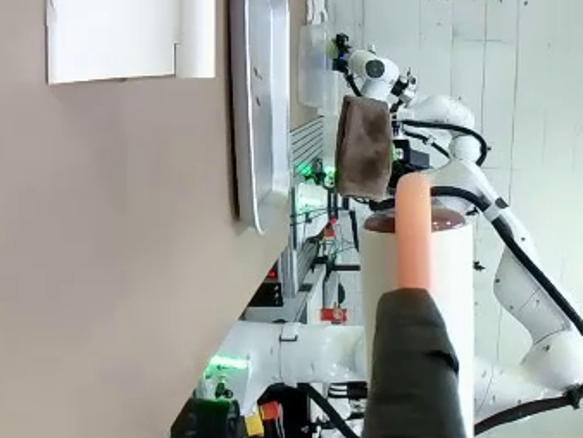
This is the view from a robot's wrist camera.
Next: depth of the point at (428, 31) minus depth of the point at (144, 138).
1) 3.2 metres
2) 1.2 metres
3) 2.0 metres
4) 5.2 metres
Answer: 1)
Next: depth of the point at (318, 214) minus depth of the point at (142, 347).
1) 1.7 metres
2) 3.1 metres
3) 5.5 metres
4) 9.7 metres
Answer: 1)
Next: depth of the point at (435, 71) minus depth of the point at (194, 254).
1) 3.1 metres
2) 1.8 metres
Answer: 1)
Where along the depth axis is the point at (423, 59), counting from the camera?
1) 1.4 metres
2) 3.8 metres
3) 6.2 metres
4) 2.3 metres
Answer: 2)
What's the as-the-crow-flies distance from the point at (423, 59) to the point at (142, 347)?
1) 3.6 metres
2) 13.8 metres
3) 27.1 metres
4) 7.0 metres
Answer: 1)
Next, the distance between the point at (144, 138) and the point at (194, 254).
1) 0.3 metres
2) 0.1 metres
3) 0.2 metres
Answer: 3)
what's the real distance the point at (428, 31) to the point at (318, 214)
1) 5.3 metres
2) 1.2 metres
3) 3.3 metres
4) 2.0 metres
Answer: 4)
